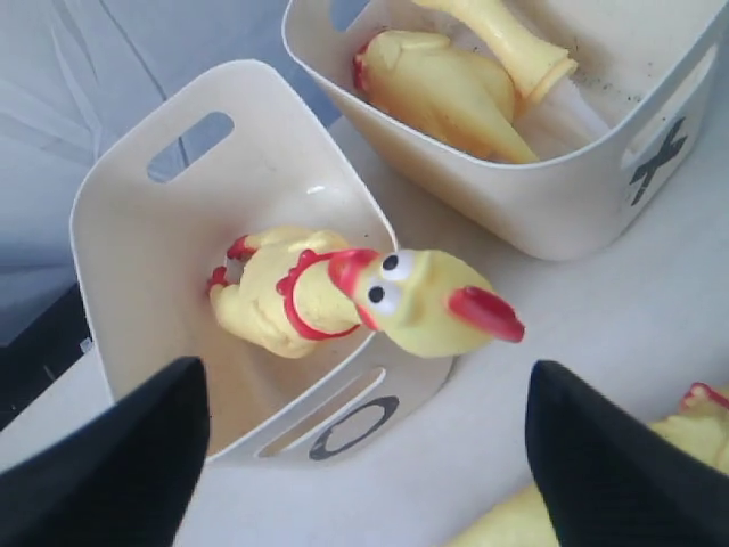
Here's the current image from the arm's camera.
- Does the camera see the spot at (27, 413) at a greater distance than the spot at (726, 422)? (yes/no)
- yes
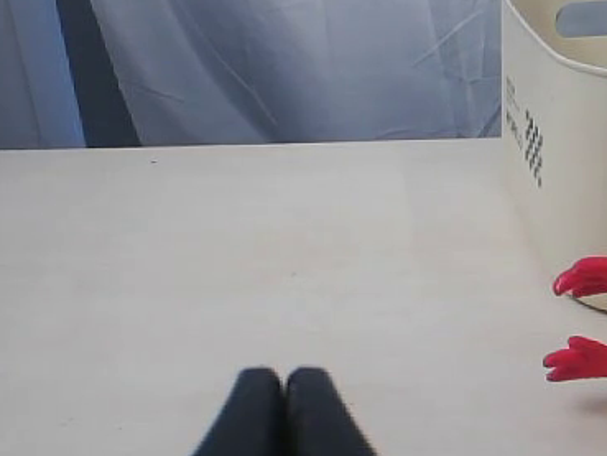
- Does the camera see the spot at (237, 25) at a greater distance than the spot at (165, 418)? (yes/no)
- yes
